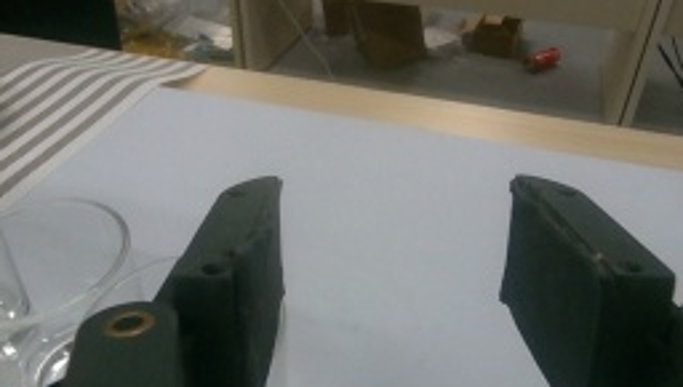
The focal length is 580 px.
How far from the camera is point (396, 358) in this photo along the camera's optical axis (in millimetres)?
295

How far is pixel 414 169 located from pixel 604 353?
35.8 cm

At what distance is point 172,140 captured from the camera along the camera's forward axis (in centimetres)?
45.8

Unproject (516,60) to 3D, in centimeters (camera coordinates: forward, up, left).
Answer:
(218.2, 50.6, -66.1)

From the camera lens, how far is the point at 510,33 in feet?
7.172

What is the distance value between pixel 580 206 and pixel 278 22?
82.98 inches

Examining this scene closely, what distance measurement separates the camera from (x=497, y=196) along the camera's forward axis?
40.2 centimetres

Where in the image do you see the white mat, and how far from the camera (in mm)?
[420, 193], 404 mm

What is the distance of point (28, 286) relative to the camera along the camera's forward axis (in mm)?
267

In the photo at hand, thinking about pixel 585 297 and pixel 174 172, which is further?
pixel 174 172

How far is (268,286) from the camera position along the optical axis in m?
0.088

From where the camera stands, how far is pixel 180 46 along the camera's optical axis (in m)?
2.078

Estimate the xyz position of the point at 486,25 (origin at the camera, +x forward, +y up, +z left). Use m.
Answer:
(2.203, 0.644, -0.556)

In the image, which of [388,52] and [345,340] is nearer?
[345,340]

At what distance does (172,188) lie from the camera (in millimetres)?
410

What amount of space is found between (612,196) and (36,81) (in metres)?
0.506

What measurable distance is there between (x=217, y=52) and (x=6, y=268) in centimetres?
189.6

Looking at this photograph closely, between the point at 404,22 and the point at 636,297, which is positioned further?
the point at 404,22
